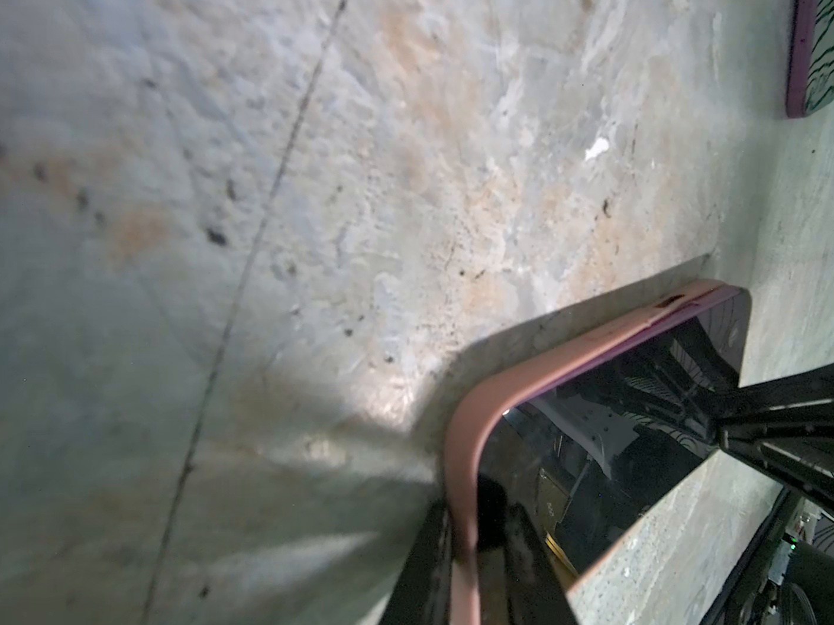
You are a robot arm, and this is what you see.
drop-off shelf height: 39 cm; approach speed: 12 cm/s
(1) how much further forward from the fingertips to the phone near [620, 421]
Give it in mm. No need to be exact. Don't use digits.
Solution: Twenty-seven millimetres.
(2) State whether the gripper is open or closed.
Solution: Open
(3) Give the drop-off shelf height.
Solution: 39 cm
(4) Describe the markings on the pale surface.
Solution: Dark specks, a thin dark line and orange-brown stains
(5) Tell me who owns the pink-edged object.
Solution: Can't tell from the photo
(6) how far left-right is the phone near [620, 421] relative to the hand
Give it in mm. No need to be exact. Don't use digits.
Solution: Right by forty-five millimetres.
